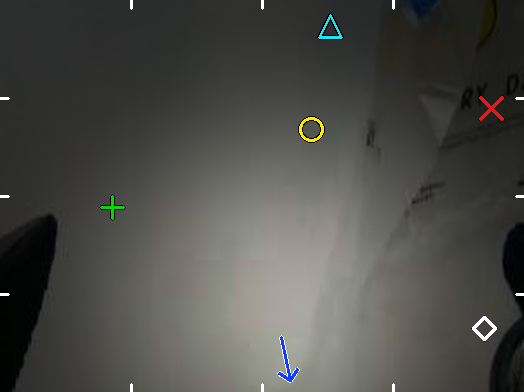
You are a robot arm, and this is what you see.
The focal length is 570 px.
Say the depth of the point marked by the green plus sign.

Somewhere near 52.3 cm.

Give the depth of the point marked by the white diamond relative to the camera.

Depth: 59.4 cm.

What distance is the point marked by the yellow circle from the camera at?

I'd estimate 52.6 cm.

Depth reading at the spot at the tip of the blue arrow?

About 58.4 cm from the camera.

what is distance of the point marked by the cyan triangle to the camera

Somewhere near 50.7 cm.

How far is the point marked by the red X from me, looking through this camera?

Close to 54.0 cm.

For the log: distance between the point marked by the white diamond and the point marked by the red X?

Somewhere around 17.3 cm.

